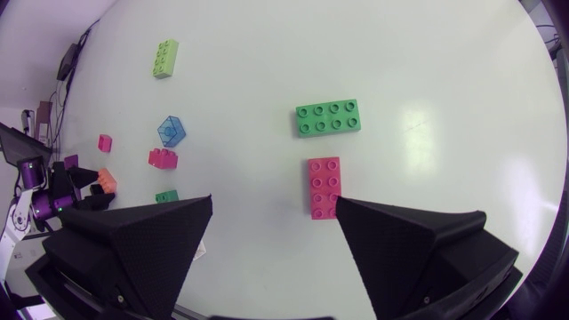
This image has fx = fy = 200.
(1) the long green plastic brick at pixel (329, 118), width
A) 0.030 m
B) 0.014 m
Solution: A
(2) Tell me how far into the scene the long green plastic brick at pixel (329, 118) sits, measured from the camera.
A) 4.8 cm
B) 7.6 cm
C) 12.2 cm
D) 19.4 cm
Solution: D
